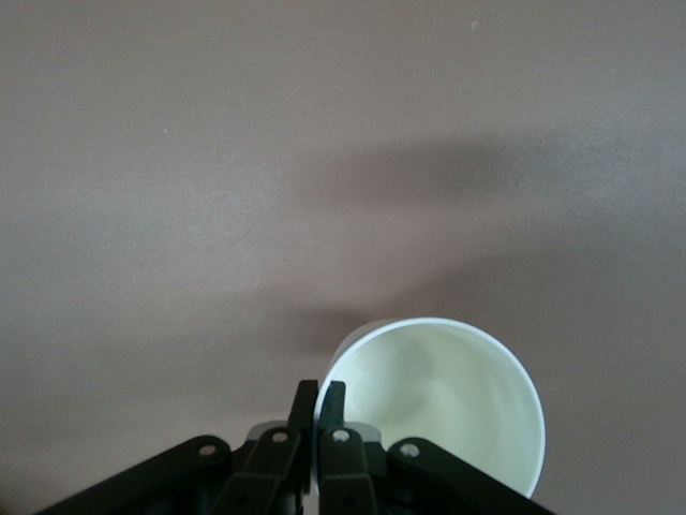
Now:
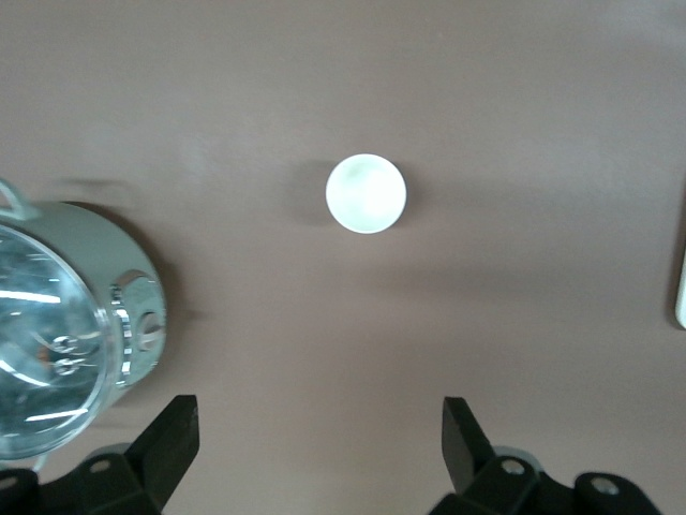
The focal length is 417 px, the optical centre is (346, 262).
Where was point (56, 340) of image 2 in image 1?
out of view
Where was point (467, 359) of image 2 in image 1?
out of view
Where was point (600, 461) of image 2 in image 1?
out of view
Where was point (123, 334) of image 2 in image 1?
out of view
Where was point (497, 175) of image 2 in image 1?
[633, 277]
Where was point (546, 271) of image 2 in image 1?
out of view
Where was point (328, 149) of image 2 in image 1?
[287, 286]
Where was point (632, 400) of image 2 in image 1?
out of view
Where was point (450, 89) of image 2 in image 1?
[512, 128]
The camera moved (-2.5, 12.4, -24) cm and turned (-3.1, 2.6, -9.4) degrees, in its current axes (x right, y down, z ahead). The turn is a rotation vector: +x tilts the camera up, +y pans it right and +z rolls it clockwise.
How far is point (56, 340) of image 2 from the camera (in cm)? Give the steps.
In image 1: out of view, so can't triangulate
Estimated depth ≈ 45.9 cm
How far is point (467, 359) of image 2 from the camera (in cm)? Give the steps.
In image 1: out of view, so can't triangulate
Estimated depth ≈ 53.2 cm
